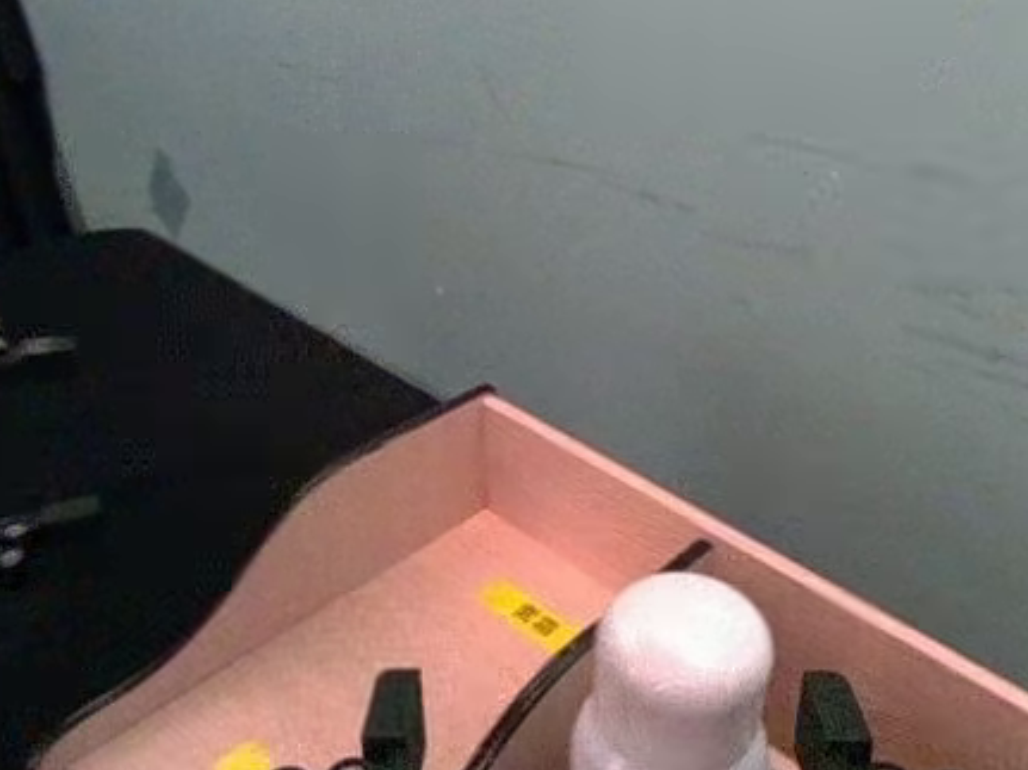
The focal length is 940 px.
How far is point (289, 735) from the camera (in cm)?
29.1
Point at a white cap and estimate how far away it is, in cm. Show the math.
Location: (683, 644)
Endpoints: (595, 675), (769, 675)
Size in pixels = 769 - 595 = 174 px
Actual size ≈ 3.4 cm
Depth = focal length · actual size / size in pixels = 940 · 3.4 / 174 = 18.4 cm
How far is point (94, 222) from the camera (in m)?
0.90
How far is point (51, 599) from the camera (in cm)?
44.8
